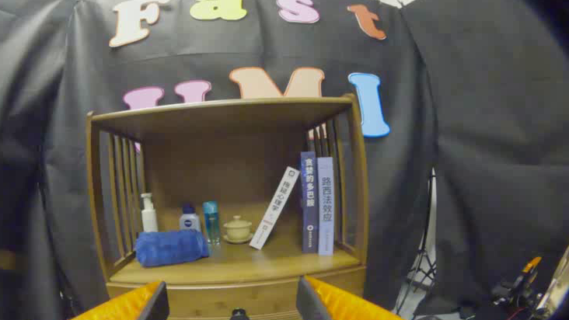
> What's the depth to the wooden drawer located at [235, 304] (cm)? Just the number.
40.9
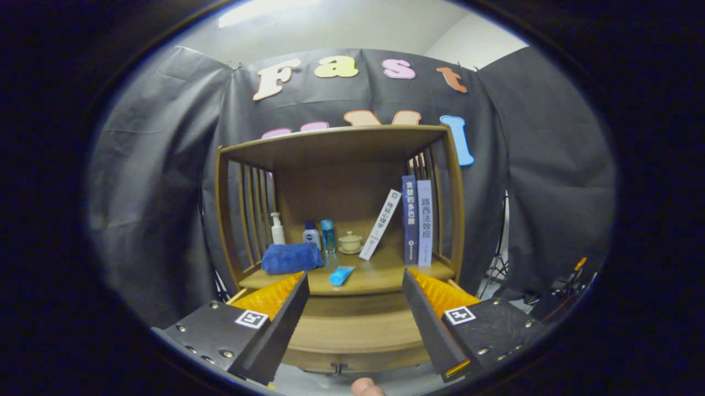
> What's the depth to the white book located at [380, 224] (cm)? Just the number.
51.8
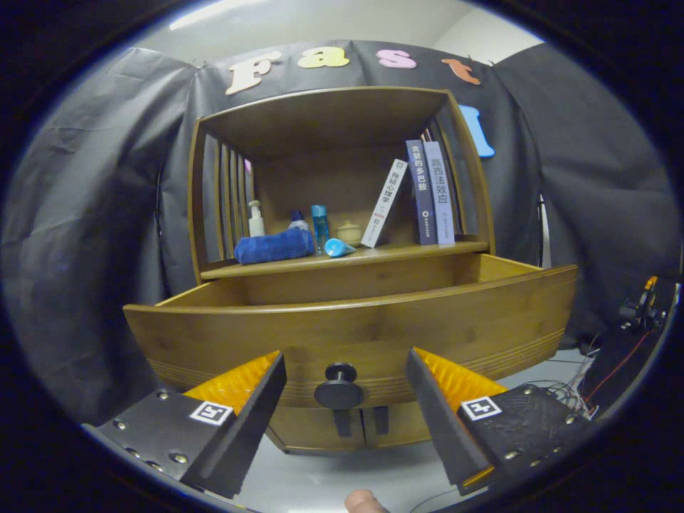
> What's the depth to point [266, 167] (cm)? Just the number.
68.8
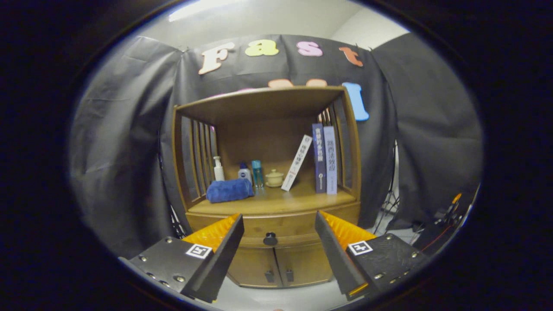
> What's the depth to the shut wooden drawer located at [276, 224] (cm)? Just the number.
34.4
